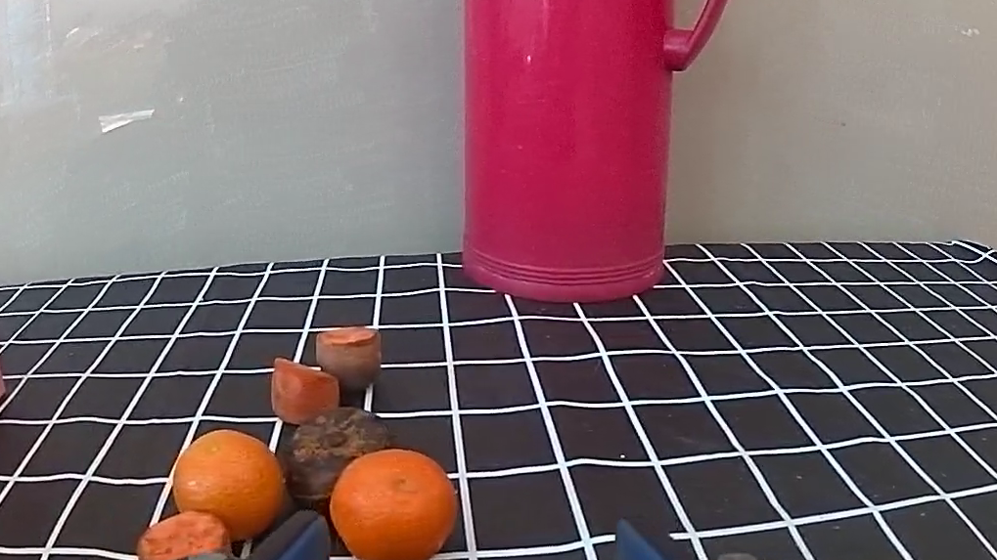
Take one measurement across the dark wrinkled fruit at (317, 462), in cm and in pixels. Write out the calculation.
Physical size ≈ 4.0 cm
Edges: (289, 492), (367, 412)
Size in pixels = √((367 − 289)² + (492 − 412)²) = 112 px
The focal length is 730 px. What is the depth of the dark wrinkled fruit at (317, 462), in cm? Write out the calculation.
Distance = focal length × physical size / size in pixels = 730 × 4.0 / 112 = 26.1 cm
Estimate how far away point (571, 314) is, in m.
0.409
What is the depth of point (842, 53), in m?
0.490
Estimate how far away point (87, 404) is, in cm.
31.9
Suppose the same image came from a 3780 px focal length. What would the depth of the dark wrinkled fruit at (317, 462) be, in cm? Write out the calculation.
Distance = focal length × physical size / size in pixels = 3780 × 4.0 / 112 = 135.0 cm
